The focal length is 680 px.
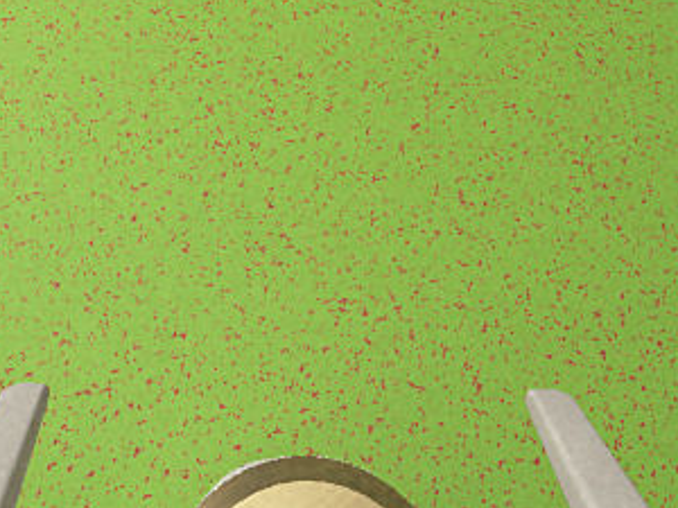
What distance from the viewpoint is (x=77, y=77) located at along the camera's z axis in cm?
28.4

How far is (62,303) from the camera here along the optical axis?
0.26 metres

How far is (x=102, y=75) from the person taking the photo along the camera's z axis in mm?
286

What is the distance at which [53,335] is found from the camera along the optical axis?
0.25m

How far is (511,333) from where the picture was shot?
28.0cm

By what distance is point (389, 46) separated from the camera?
310mm

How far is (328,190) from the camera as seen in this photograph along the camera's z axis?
11.25 inches

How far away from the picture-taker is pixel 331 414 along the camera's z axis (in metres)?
0.26

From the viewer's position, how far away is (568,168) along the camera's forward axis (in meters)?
0.30
